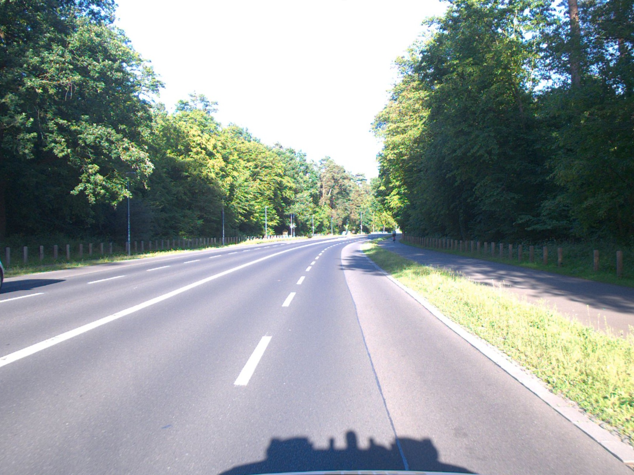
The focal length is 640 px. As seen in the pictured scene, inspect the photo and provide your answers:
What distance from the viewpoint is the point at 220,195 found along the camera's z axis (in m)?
75.8

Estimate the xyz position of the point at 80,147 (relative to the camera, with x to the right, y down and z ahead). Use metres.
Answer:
(-12.57, -4.59, 34.46)

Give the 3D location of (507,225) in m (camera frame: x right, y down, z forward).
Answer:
(10.09, -0.62, 33.54)

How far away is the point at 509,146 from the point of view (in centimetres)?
3782

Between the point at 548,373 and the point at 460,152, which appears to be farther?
the point at 460,152

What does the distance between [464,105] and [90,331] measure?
2816cm

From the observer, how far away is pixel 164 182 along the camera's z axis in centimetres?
6202

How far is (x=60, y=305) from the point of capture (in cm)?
1293

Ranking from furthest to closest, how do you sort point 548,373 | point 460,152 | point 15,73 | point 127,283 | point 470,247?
point 470,247
point 460,152
point 15,73
point 127,283
point 548,373

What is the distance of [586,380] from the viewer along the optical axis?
21.2 feet

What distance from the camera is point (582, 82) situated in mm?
21519

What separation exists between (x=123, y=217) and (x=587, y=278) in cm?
3792

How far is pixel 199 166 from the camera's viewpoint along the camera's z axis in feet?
224

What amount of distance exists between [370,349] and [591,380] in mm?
2769

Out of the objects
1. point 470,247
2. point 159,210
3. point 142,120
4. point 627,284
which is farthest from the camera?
point 159,210

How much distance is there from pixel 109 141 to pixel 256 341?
28.9 metres

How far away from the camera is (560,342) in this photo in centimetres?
798

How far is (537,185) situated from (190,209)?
4121 centimetres

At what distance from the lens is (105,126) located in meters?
33.6

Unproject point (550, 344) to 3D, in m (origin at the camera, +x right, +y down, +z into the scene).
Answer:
(3.00, 1.31, 8.14)

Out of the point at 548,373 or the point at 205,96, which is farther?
the point at 205,96

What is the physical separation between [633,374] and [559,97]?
54.2 feet

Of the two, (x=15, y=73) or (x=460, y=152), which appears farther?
(x=460, y=152)
